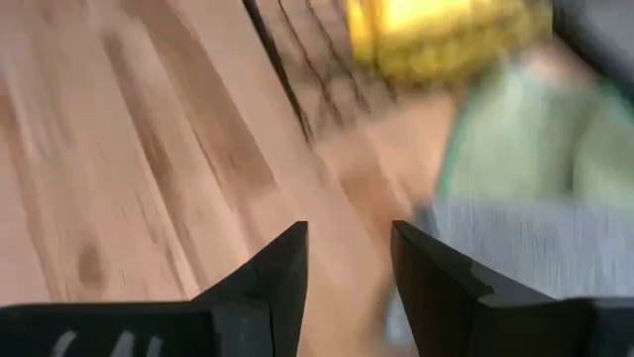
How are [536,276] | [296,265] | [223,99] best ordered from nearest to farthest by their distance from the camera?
1. [296,265]
2. [536,276]
3. [223,99]

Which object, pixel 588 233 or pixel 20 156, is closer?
pixel 588 233

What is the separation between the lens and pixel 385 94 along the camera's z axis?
1.012 feet

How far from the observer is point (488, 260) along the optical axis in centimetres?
23.5

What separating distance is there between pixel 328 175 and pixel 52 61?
29.3 cm

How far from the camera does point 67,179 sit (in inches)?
10.49

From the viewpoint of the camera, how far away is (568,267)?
0.22 m

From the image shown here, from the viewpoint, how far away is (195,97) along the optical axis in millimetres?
300

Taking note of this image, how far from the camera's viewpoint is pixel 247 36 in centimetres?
33.1

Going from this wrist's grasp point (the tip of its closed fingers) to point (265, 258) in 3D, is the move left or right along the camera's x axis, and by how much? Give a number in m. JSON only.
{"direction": "left", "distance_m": 0.023}

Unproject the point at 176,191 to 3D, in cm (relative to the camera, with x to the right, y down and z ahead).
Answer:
(-12.0, 1.0, 26.6)

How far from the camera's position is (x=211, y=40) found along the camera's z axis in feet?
1.07

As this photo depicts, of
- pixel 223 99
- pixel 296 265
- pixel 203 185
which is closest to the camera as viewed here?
pixel 296 265

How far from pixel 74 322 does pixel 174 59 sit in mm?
333

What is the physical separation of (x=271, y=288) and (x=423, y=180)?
0.24 meters

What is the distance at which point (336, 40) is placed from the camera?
0.33 meters

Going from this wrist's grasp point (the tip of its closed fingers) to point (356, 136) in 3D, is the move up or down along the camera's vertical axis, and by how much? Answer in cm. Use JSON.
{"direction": "up", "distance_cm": 5.8}

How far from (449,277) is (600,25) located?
0.42 metres

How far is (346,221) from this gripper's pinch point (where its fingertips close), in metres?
0.15

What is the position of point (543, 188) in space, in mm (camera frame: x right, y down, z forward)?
(189, 8, 271)

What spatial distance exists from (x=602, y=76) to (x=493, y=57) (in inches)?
3.94

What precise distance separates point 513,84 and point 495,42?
4.5 centimetres

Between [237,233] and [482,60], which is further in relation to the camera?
[482,60]

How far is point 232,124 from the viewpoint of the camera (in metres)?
0.29

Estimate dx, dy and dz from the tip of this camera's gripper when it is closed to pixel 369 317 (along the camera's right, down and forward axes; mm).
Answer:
(25, 83, 125)

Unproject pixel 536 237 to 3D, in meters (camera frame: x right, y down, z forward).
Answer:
(0.155, 0.042, 0.229)
